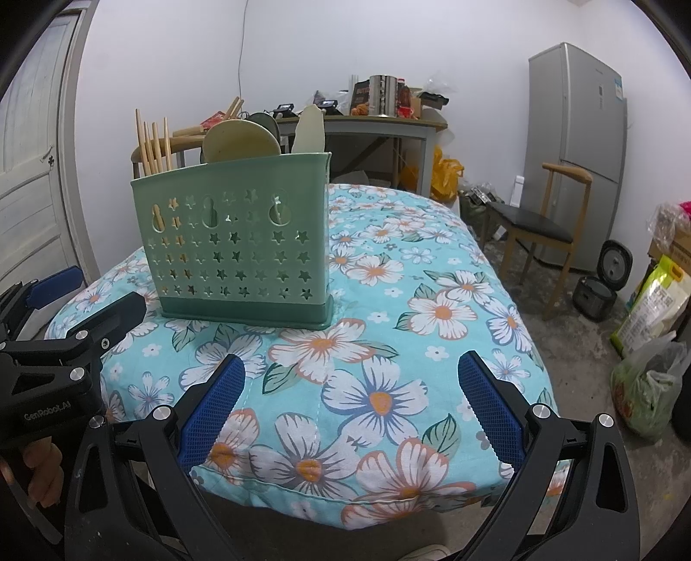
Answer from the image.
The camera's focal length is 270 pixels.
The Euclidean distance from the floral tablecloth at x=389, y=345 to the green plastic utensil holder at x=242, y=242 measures 0.138 m.
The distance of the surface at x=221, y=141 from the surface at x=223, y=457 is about 0.202 m.
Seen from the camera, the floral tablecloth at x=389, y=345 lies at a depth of 0.199 m.
